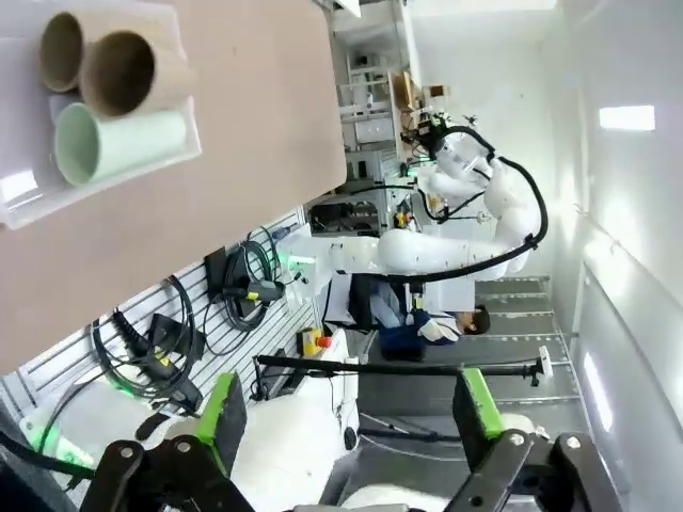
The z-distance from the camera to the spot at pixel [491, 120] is 5047 mm.
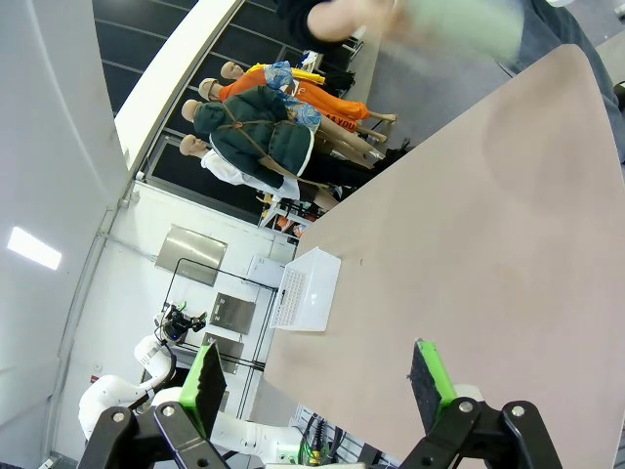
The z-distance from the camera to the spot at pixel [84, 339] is 3508 mm.
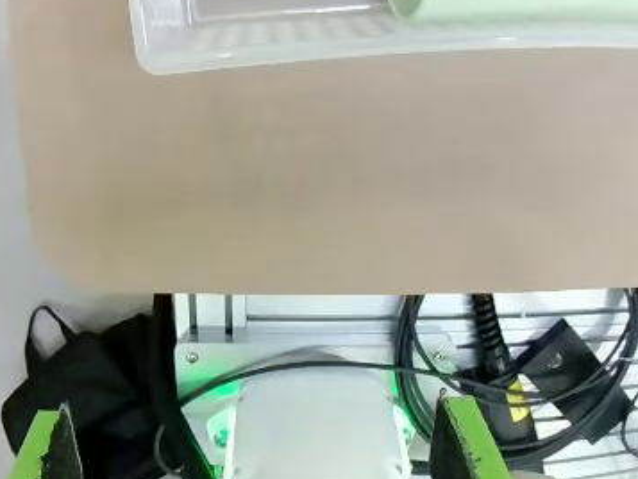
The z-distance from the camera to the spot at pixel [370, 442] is 479 mm.
